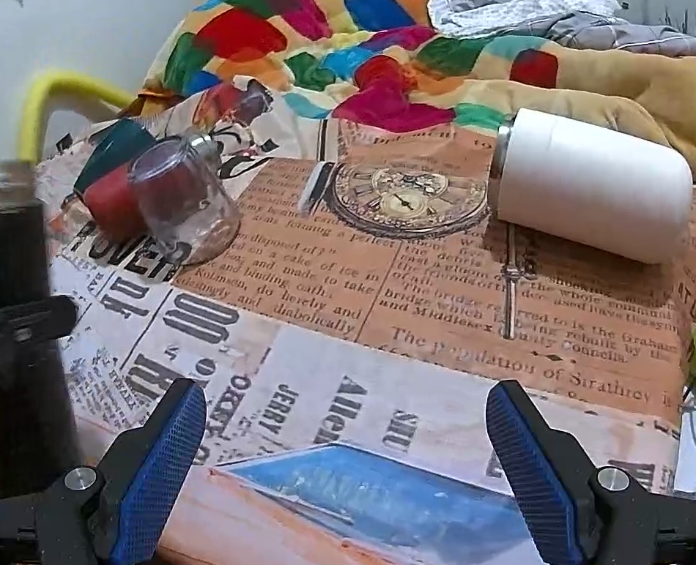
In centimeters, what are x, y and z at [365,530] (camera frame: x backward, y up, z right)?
(-20.8, -12.8, 0.9)

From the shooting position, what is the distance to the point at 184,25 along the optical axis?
80.6 centimetres

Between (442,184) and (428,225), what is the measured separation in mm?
49

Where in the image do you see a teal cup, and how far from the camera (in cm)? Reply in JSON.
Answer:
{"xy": [114, 148], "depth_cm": 38.4}

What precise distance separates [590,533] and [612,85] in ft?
2.27

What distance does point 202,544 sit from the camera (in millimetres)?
210

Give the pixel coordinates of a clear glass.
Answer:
(187,203)

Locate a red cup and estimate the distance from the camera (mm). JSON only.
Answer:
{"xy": [110, 199], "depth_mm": 348}

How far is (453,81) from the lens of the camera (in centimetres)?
68.3

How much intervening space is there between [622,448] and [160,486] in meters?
0.24

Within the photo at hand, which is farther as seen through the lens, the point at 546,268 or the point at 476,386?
the point at 546,268

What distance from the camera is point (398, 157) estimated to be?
0.52 meters

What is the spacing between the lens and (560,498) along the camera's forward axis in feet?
0.24

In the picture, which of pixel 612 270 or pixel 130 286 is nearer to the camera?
pixel 612 270

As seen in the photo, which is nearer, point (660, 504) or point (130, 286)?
point (660, 504)

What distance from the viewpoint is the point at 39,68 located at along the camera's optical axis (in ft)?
3.51

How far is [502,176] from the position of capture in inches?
11.00

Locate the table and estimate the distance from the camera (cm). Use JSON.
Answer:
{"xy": [429, 367], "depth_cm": 26.5}

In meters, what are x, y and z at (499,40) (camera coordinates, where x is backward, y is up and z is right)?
(-0.697, 0.431, 0.273)

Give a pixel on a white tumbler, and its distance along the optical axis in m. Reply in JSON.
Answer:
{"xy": [594, 184], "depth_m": 0.253}

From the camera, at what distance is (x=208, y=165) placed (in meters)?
0.34

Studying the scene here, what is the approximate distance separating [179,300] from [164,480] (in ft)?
0.83
